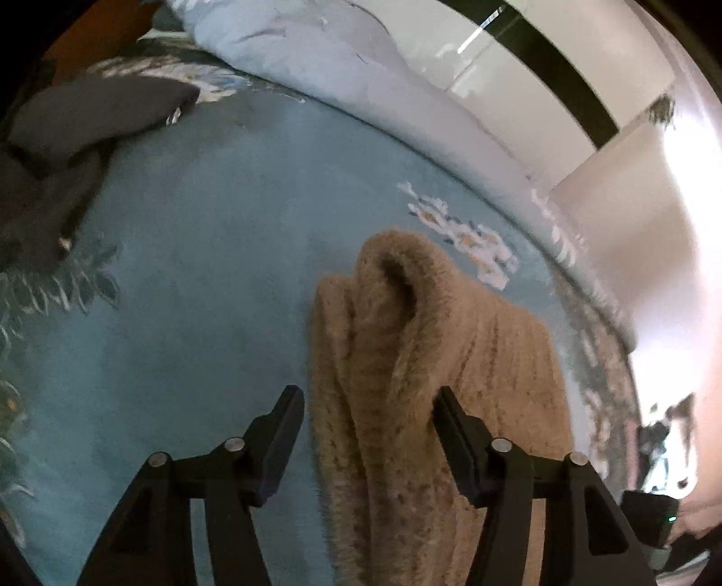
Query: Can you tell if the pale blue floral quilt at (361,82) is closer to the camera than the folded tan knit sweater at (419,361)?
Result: No
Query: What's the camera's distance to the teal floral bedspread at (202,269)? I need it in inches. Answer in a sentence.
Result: Measured from the camera, the teal floral bedspread at (202,269) is 5.6 inches away.
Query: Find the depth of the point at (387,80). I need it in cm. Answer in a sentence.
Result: Looking through the camera, the point at (387,80) is about 40.6 centimetres away.
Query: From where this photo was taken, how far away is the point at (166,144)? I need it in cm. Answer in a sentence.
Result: The point at (166,144) has a depth from the camera of 16.3 centimetres.
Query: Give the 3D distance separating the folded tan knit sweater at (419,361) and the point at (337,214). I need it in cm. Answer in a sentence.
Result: From the folded tan knit sweater at (419,361) to the point at (337,214) it is 16.2 centimetres.
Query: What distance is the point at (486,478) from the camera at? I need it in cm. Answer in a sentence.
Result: Measured from the camera, the point at (486,478) is 6.5 centimetres away.
